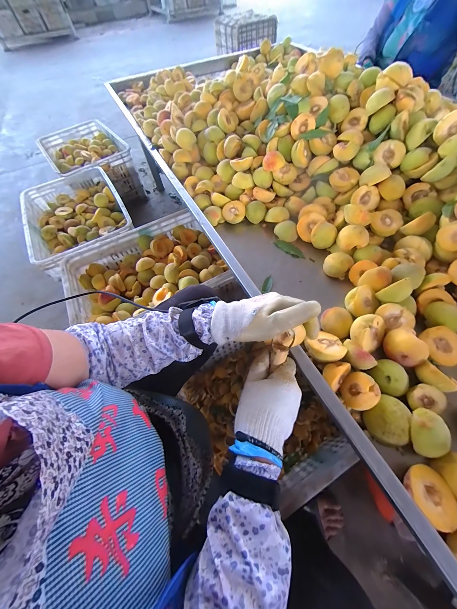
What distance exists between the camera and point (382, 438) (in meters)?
0.32

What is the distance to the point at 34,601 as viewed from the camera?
140mm

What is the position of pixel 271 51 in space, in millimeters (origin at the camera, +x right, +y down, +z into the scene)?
(247, -1431, 1201)

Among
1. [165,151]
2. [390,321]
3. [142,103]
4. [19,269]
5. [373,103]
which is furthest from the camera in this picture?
[19,269]

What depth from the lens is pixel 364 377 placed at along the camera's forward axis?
342 mm

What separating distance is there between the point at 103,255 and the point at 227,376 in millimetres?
597

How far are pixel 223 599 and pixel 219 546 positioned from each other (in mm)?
32

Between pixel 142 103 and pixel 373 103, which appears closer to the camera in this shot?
pixel 373 103

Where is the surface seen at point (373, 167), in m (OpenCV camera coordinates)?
(0.327, -0.310, 0.485)

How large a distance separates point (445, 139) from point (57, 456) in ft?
2.46

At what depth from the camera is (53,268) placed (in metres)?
0.80

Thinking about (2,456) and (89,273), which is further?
(89,273)

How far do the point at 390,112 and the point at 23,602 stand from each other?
0.84 metres

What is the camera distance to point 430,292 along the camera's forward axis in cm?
41.2

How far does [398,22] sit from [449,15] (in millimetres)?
214

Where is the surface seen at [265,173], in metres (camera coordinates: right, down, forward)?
(0.097, -0.336, 0.556)

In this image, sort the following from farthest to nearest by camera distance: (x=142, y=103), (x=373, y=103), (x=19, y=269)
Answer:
(x=19, y=269) > (x=142, y=103) > (x=373, y=103)

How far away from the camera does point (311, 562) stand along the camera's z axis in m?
0.33

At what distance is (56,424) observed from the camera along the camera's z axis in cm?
16.9

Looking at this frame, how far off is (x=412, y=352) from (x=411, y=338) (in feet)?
0.07

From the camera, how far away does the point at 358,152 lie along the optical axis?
0.51m

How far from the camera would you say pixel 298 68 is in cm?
60.3

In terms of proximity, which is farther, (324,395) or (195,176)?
(195,176)
